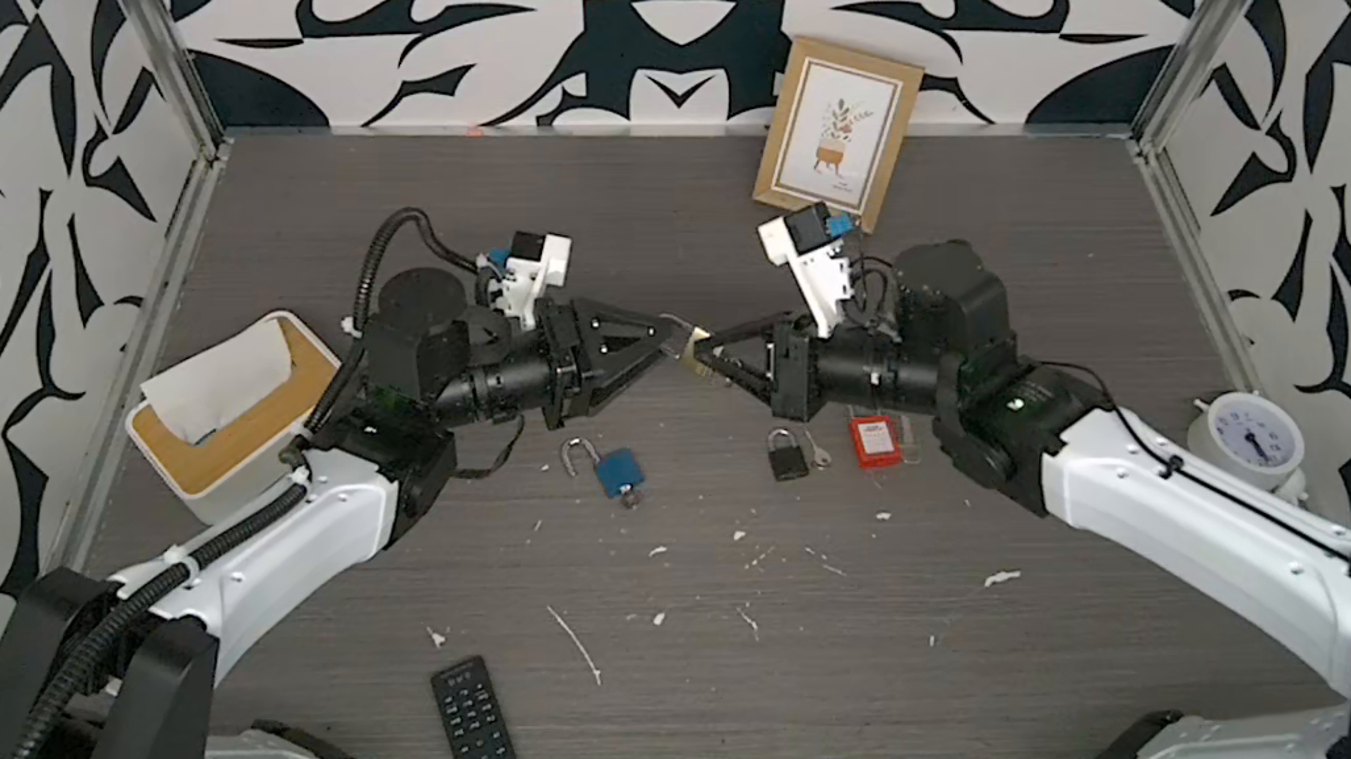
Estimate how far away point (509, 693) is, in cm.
82.5
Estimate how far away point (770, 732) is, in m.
0.810
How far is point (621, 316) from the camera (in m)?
0.744
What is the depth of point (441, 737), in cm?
80.0
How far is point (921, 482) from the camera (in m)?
0.949
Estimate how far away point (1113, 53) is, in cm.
119.8
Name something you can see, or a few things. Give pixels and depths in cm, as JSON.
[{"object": "red padlock", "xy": [875, 441], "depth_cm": 96.1}, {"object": "black padlock", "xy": [787, 458], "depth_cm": 96.3}, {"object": "white alarm clock", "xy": [1249, 434], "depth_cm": 94.8}, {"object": "blue padlock", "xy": [620, 472], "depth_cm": 95.2}]
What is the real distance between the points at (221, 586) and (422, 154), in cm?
79.1
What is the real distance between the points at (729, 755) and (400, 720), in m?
0.267
